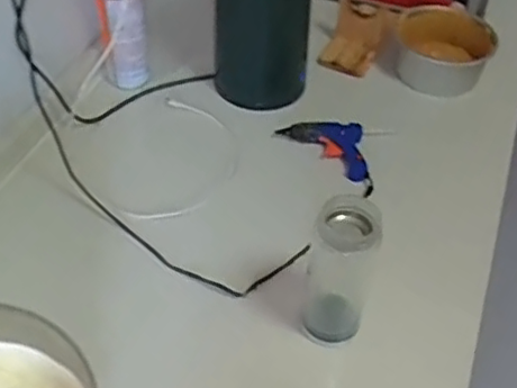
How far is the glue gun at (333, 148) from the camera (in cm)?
102.8
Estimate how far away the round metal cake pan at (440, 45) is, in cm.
115.9
